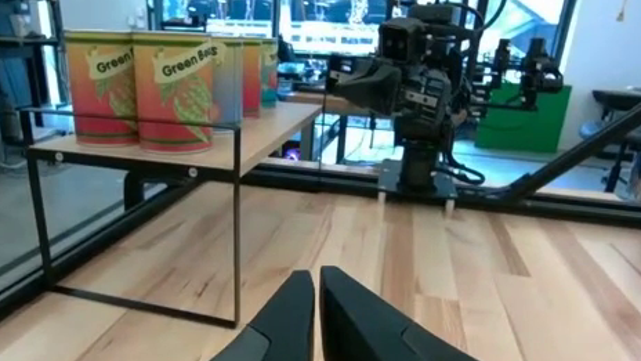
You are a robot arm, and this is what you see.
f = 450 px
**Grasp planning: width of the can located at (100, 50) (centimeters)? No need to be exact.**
I'd say 5 cm.

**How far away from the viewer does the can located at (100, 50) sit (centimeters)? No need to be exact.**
38 cm, roughly.

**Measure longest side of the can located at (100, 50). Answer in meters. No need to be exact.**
Estimated 0.09 m.

